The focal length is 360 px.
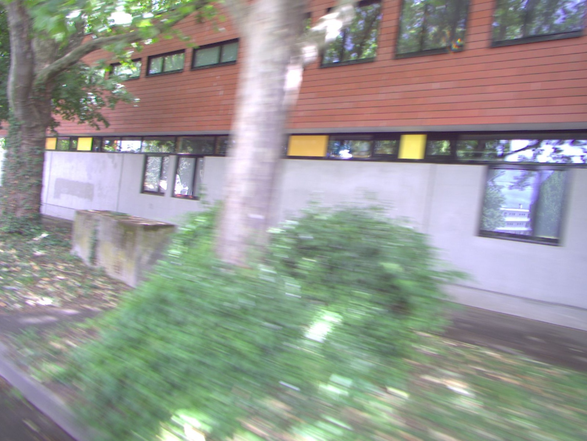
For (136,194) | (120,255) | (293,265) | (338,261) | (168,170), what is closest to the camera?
(338,261)

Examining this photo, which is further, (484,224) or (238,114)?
(484,224)

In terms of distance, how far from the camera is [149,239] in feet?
19.5

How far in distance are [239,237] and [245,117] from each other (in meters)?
1.06

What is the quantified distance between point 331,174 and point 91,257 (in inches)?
239

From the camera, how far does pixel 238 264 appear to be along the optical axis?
10.8ft

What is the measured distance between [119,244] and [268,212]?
152 inches

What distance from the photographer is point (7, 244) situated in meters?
7.14

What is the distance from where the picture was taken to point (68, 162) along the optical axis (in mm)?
18597

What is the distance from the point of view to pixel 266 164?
3.31 m

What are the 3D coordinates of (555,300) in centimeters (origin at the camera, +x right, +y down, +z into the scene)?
(526, 154, 696)

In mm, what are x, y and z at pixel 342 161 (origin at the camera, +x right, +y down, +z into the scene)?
(1341, -1532, 9879)

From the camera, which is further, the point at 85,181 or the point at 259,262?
the point at 85,181

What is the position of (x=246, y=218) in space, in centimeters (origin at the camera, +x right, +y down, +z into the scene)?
(-42, -2, 332)

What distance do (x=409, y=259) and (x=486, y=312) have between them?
506 cm

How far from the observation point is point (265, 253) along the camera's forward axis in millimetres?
3401

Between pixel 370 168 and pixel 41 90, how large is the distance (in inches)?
292

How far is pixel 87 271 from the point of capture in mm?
6440

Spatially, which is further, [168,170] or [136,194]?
[136,194]

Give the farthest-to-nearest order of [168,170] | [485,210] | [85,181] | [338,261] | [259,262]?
[85,181] → [168,170] → [485,210] → [338,261] → [259,262]

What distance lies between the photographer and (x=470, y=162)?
8056mm

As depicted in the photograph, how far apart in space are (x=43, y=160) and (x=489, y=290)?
982 cm

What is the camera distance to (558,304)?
273 inches
